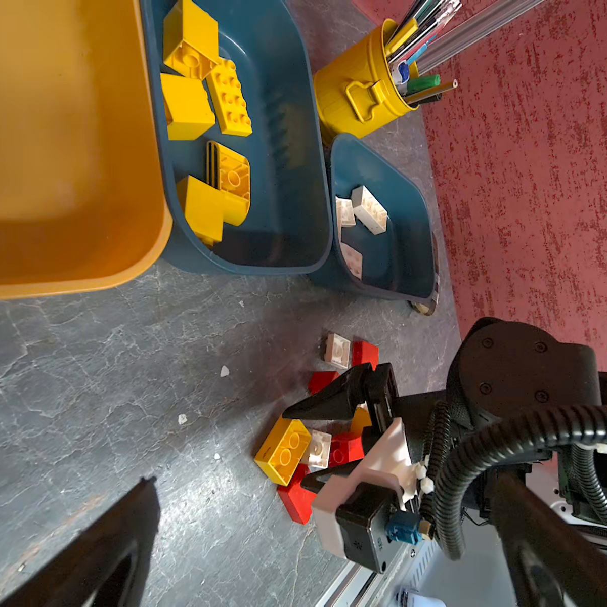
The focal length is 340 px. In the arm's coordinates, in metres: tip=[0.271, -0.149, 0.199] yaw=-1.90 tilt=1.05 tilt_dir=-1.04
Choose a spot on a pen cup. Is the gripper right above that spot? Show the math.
Pen cup: at (358, 97)
Going straight down, the gripper lands at: (92, 441)
Error right in the image ≈ 0.190 m
Error up in the image ≈ 0.330 m
Image right, in the arm's axes = (cos(yaw), sin(yaw)) = (cos(-1.90), sin(-1.90)) = (-0.323, -0.946)
Image up, in the arm's axes = (-sin(yaw), cos(yaw)) = (0.946, -0.323)
Move = error right × image right + error up × image up = 0.190 × (-0.323, -0.946) + 0.330 × (0.946, -0.323) = (0.251, -0.286) m
New position = tip + move = (0.271, -0.149) + (0.251, -0.286) = (0.522, -0.435) m
Length of the move = √(0.251² + (-0.286)²) = 0.381 m
Lined up (within 0.02 m)? 0.381 ≥ 0.02, so no
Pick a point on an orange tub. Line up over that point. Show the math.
Orange tub: at (4, 194)
Going straight down, the gripper lands at: (92, 441)
Error right in the image ≈ -0.065 m
Error up in the image ≈ 0.131 m
Image right, in the arm's axes = (cos(yaw), sin(yaw)) = (cos(-1.90), sin(-1.90)) = (-0.323, -0.946)
Image up, in the arm's axes = (-sin(yaw), cos(yaw)) = (0.946, -0.323)
Move = error right × image right + error up × image up = -0.065 × (-0.323, -0.946) + 0.131 × (0.946, -0.323) = (0.145, 0.019) m
New position = tip + move = (0.271, -0.149) + (0.145, 0.019) = (0.416, -0.130) m
Length of the move = √(0.145² + 0.019²) = 0.146 m
Lined up already (within 0.02 m)? 0.146 ≥ 0.02, so no
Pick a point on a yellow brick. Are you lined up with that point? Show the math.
Yellow brick: at (288, 441)
Going straight down, the gripper lands at: (92, 441)
Error right in the image ≈ 0.151 m
Error up in the image ≈ -0.012 m
Image right, in the arm's axes = (cos(yaw), sin(yaw)) = (cos(-1.90), sin(-1.90)) = (-0.323, -0.946)
Image up, in the arm's axes = (-sin(yaw), cos(yaw)) = (0.946, -0.323)
Move = error right × image right + error up × image up = 0.151 × (-0.323, -0.946) + (-0.012) × (0.946, -0.323) = (-0.060, -0.139) m
New position = tip + move = (0.271, -0.149) + (-0.060, -0.139) = (0.211, -0.288) m
Length of the move = √((-0.060)² + (-0.139)²) = 0.151 m
Lined up (within 0.02 m)? 0.151 ≥ 0.02, so no
